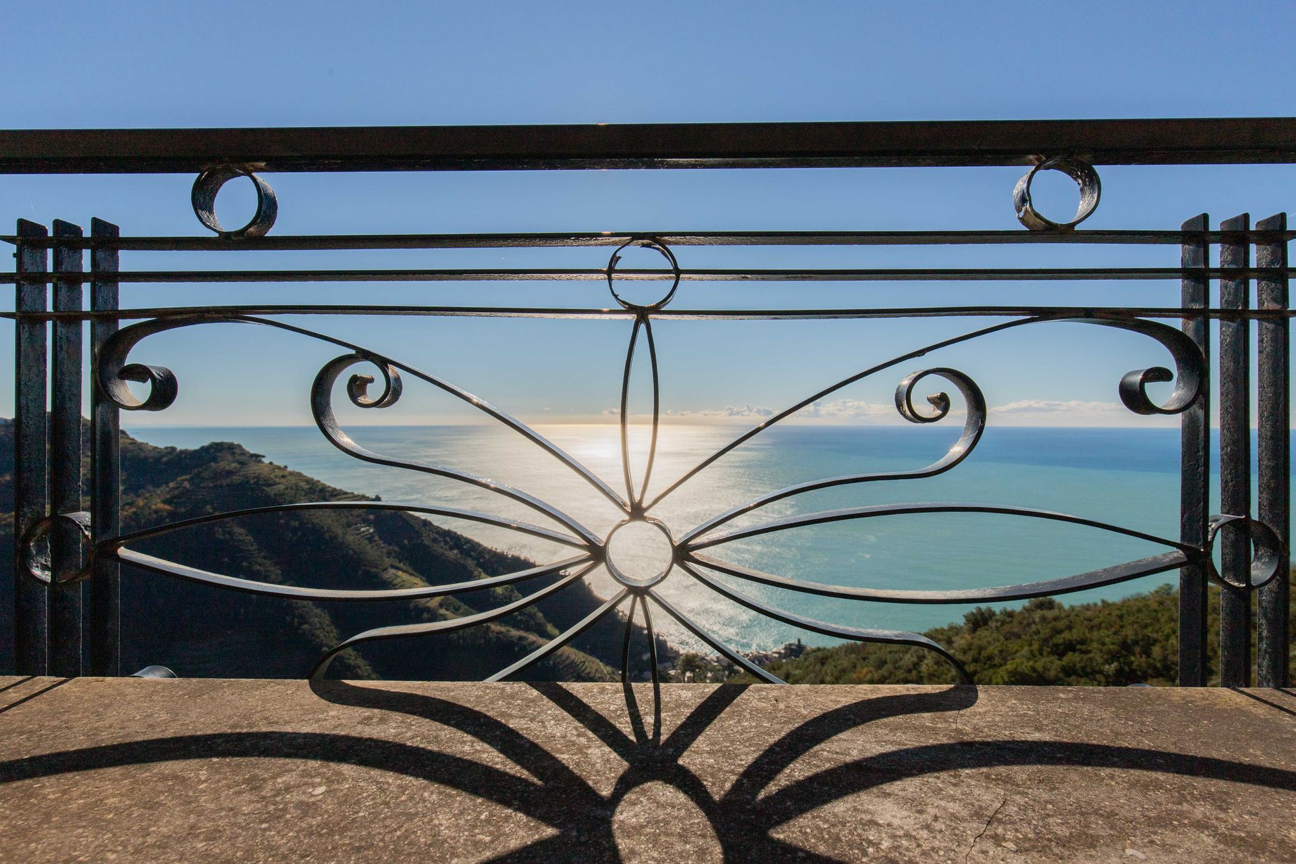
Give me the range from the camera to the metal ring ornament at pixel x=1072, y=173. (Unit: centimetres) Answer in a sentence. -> The camera is separated from the metal ring ornament at pixel x=1072, y=173 by 76.0 cm.
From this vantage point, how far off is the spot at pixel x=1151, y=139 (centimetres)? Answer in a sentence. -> The camera sees the spot at pixel x=1151, y=139 at a depth of 73.6 cm.
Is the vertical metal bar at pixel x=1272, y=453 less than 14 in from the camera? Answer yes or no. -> No.
